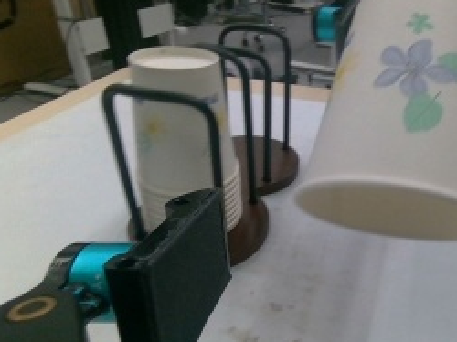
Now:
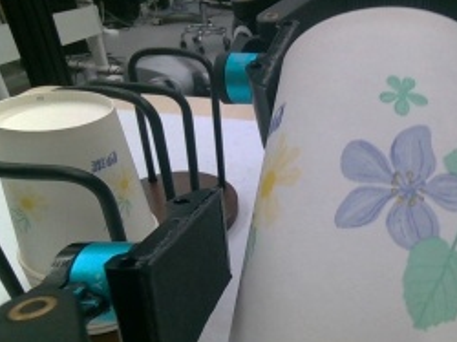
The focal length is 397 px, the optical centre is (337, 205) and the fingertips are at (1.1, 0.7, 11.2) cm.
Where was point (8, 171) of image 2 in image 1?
[147, 94]
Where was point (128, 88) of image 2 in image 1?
[226, 51]
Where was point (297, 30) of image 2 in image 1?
out of view
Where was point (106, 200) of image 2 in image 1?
[213, 128]
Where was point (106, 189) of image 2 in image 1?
[214, 119]
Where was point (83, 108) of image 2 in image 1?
[196, 59]
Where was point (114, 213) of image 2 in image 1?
[216, 142]
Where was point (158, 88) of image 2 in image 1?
[246, 54]
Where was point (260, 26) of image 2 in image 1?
out of view
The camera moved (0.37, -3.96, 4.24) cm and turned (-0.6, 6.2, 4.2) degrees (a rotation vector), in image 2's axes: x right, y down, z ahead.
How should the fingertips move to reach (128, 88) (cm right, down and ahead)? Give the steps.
In image 1: (226, 51)
Lens distortion: small
With the camera's turn undone = (226, 51) rotated by (0.6, -6.2, -4.2) degrees = (166, 51)
Parallax in x = 166 − 128 = 38 px
Pixels from centre = 166 − 337 = -171 px
Depth = (focal length × move right − pixels from centre × move ahead) ÷ parallax = (397 × 0.37 − (-171) × 4.24) ÷ 38 = (146.89 − (-725.04)) ÷ 38 = 871.93 ÷ 38 = 22.9 cm
Right of the camera ≈ -12.2 cm
Down from the camera ≈ -6.8 cm
From the fingertips = (right, down, depth) − fingertips = (-12.2, -6.8, 22.9) − (1.1, 0.7, 11.2) = (-13.3, -7.5, 11.7) cm
Between the fingers? no
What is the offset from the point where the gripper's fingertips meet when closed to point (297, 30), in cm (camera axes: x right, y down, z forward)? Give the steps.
In image 1: out of view, so can't triangulate
Depth ≈ 11.8 cm
Right of the camera = (x − centre x) × depth ÷ focal length = (297 − 337) × 11.8 ÷ 397 = -1.2 cm
Down from the camera = (y − centre y) × depth ÷ focal length = (30 − 205) × 11.8 ÷ 397 = -5.2 cm
From the fingertips = (right, down, depth) − fingertips = (-1.2, -5.2, 11.8) − (1.1, 0.7, 11.2) = (-2.3, -5.9, 0.6) cm
Between the fingers? no
